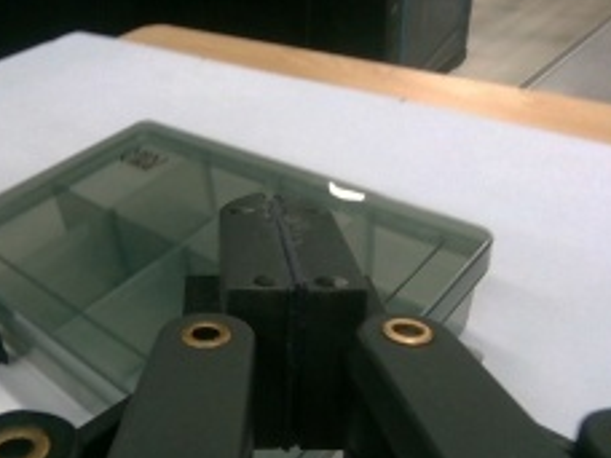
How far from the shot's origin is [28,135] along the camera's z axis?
16.57 inches

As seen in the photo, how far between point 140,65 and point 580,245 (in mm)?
396

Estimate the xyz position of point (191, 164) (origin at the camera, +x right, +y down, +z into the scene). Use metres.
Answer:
(-0.058, -0.032, 0.290)

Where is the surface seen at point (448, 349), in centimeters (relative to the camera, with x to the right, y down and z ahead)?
(1.7, 1.4, 7.1)

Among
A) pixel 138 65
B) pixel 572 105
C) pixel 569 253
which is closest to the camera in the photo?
pixel 569 253

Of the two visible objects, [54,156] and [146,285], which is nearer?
[146,285]

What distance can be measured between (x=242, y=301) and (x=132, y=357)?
11.4 centimetres

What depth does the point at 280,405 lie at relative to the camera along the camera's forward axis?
0.080 m

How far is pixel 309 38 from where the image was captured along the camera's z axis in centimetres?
149.4

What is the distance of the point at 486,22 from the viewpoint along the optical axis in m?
2.703

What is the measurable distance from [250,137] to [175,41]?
300 mm

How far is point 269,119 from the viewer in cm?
41.8

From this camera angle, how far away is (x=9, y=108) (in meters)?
0.464

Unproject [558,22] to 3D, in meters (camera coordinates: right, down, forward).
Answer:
(1.044, -0.861, 2.629)

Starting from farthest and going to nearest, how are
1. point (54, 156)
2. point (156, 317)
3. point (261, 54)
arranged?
point (261, 54)
point (54, 156)
point (156, 317)

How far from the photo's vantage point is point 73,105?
46.2 cm

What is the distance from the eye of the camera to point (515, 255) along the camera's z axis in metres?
0.285

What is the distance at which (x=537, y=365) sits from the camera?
231mm

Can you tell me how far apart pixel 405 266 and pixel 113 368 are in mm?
112

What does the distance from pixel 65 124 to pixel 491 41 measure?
7.786ft

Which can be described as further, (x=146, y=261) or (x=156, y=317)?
(x=146, y=261)

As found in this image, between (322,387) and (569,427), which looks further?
(569,427)

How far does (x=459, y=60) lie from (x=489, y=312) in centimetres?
216.4
